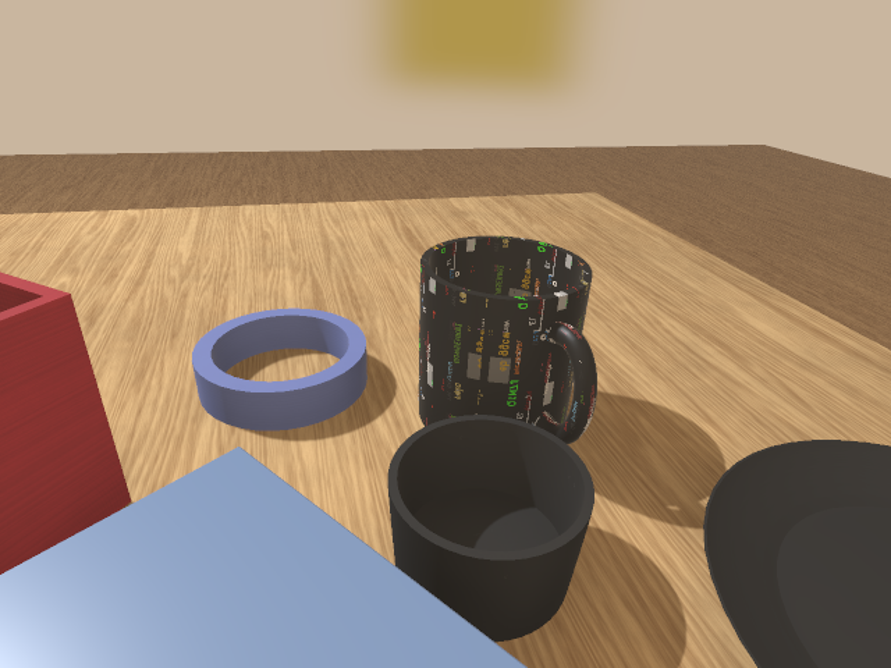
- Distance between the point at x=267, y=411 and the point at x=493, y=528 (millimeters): 130
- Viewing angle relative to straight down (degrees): 62
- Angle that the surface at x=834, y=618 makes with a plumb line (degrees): 90
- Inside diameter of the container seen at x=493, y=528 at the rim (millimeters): 68
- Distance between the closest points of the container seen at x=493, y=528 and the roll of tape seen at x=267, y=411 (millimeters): 83
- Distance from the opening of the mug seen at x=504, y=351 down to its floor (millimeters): 81
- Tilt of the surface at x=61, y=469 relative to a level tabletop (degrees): 90
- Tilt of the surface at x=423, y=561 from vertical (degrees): 3
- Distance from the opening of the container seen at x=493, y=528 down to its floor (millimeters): 36
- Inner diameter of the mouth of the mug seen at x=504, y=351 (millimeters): 76
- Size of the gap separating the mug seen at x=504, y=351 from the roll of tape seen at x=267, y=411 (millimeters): 33
